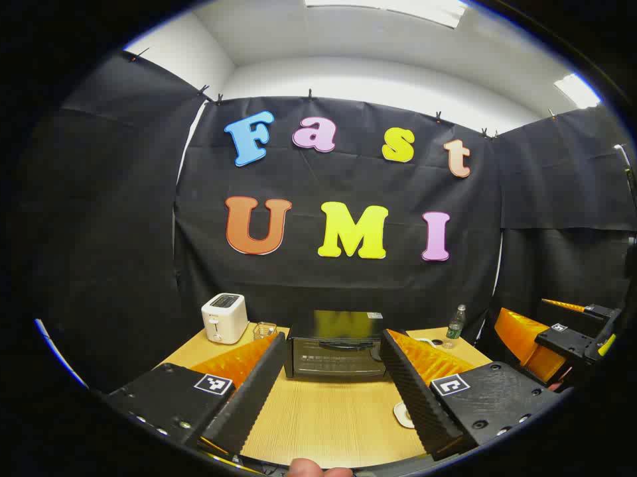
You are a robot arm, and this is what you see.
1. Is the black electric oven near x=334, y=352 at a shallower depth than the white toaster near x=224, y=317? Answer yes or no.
yes
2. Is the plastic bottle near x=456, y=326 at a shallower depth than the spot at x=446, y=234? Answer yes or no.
yes
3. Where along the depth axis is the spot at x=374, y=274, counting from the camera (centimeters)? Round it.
Around 96 centimeters.
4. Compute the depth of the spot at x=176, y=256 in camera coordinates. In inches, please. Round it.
33 inches, roughly.
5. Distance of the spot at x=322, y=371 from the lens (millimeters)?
It's roughly 467 millimeters from the lens.
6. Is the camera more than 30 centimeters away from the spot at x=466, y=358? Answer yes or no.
yes
